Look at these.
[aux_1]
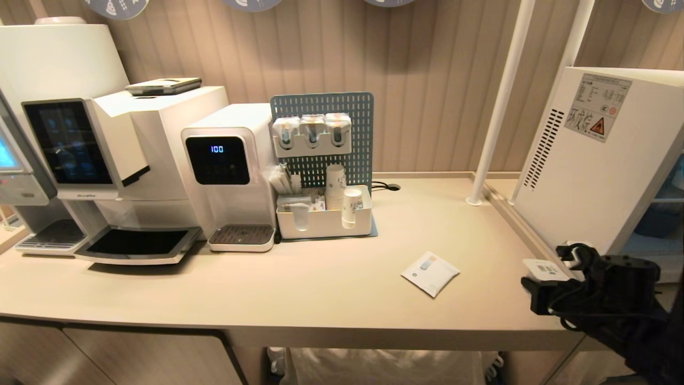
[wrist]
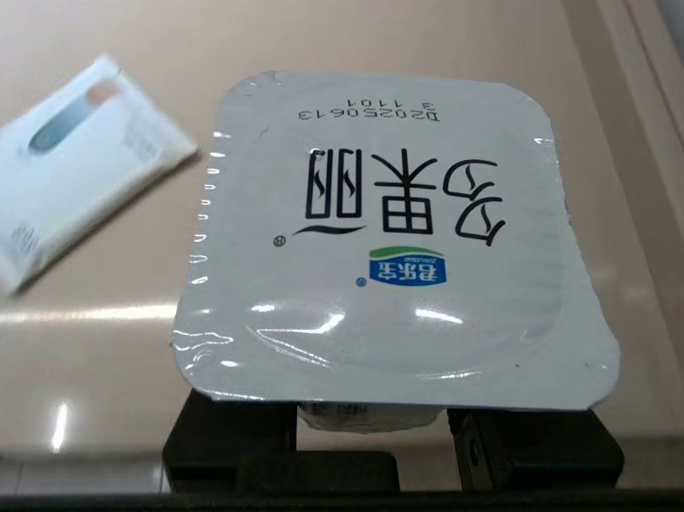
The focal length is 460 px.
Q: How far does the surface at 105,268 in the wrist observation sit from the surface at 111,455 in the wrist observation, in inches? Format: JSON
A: {"answer_in": 4}
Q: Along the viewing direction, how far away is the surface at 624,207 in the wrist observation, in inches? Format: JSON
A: {"answer_in": 10}
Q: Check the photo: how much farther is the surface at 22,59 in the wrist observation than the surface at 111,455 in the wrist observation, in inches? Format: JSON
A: {"answer_in": 4}
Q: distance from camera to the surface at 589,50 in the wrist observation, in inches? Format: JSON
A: {"answer_in": 11}
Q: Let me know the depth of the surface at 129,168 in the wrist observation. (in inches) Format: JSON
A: {"answer_in": 10}
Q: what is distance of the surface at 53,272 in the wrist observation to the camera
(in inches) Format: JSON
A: {"answer_in": 9}
